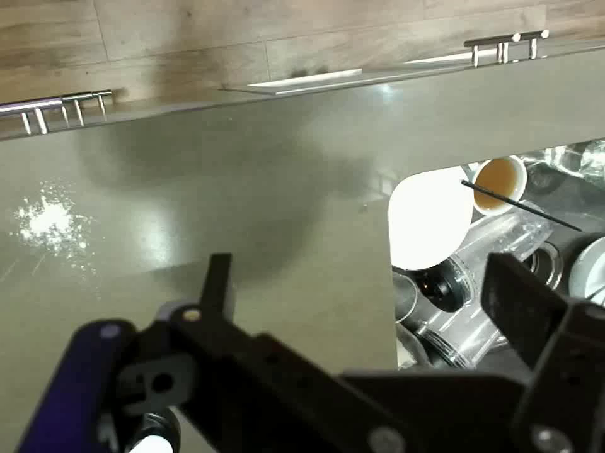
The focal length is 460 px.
Operator: Depth of the round white dish at (594,263) from the viewer?
[A] 359 millimetres
[B] 781 millimetres
[C] 3705 millimetres
[D] 1701 millimetres
Robot: B
Operator: How far does the spot at (85,228) lie from the point of view of this shot?
[A] 702 millimetres
[B] 399 millimetres
Robot: B
Operator: From where the camera stands, is the spot at (366,83) or the spot at (42,171) closer?
[A] the spot at (366,83)
[B] the spot at (42,171)
Robot: B
Operator: Please determine whether the spot at (372,31) is closer to the camera than the spot at (563,326).
[A] Yes
[B] No
Robot: B
